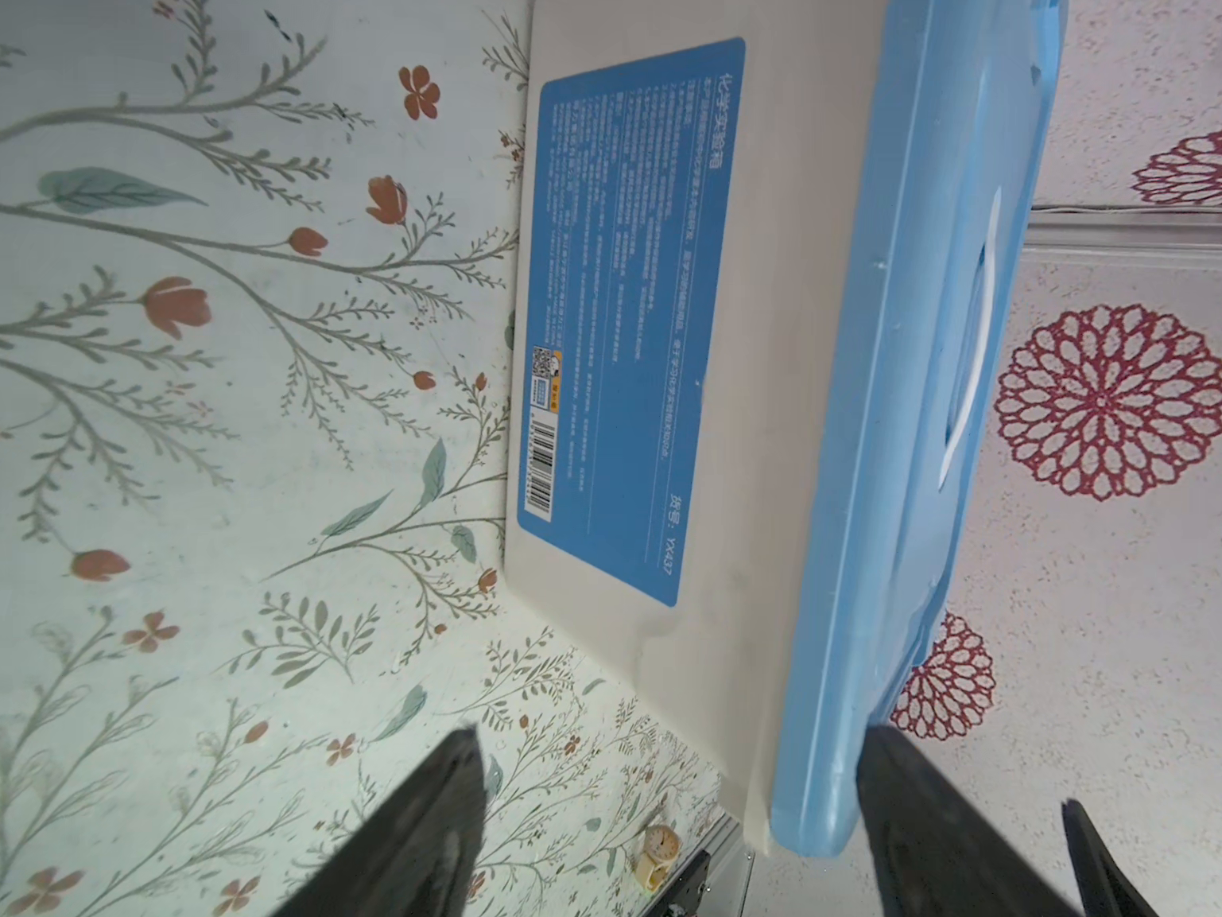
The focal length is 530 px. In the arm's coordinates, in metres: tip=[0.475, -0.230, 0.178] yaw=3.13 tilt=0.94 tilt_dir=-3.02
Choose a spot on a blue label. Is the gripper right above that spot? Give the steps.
Blue label: at (637, 126)
Where the gripper would land: (279, 501)
Error right in the image ≈ 0.109 m
Error up in the image ≈ 0.115 m
Image right, in the arm's axes = (cos(yaw), sin(yaw)) = (cos(3.13), sin(3.13)) = (-1.000, 0.012)
Image up, in the arm's axes = (-sin(yaw), cos(yaw)) = (-0.012, -1.000)
Move = error right × image right + error up × image up = 0.109 × (-1.000, 0.012) + 0.115 × (-0.012, -1.000) = (-0.110, -0.114) m
Target = tip + move = (0.475, -0.230) + (-0.110, -0.114) = (0.365, -0.344) m
Length of the move = √((-0.110)² + (-0.114)²) = 0.158 m
Lined up (within 0.02 m)? 0.158 ≥ 0.02, so no
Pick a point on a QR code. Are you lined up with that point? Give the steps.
QR code: at (546, 359)
Where the gripper would land: (279, 501)
Error right in the image ≈ 0.098 m
Error up in the image ≈ 0.034 m
Image right, in the arm's axes = (cos(yaw), sin(yaw)) = (cos(3.13), sin(3.13)) = (-1.000, 0.012)
Image up, in the arm's axes = (-sin(yaw), cos(yaw)) = (-0.012, -1.000)
Move = error right × image right + error up × image up = 0.098 × (-1.000, 0.012) + 0.034 × (-0.012, -1.000) = (-0.098, -0.033) m
Target = tip + move = (0.475, -0.230) + (-0.098, -0.033) = (0.377, -0.263) m
Length of the move = √((-0.098)² + (-0.033)²) = 0.103 m
Lined up (within 0.02 m)? 0.103 ≥ 0.02, so no
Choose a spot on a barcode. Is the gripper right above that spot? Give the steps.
Barcode: at (541, 431)
Where the gripper would land: (279, 501)
Error right in the image ≈ 0.092 m
Error up in the image ≈ 0.004 m
Image right, in the arm's axes = (cos(yaw), sin(yaw)) = (cos(3.13), sin(3.13)) = (-1.000, 0.012)
Image up, in the arm's axes = (-sin(yaw), cos(yaw)) = (-0.012, -1.000)
Move = error right × image right + error up × image up = 0.092 × (-1.000, 0.012) + 0.004 × (-0.012, -1.000) = (-0.092, -0.003) m
Target = tip + move = (0.475, -0.230) + (-0.092, -0.003) = (0.383, -0.233) m
Length of the move = √((-0.092)² + (-0.003)²) = 0.092 m
Lined up (within 0.02 m)? 0.092 ≥ 0.02, so no
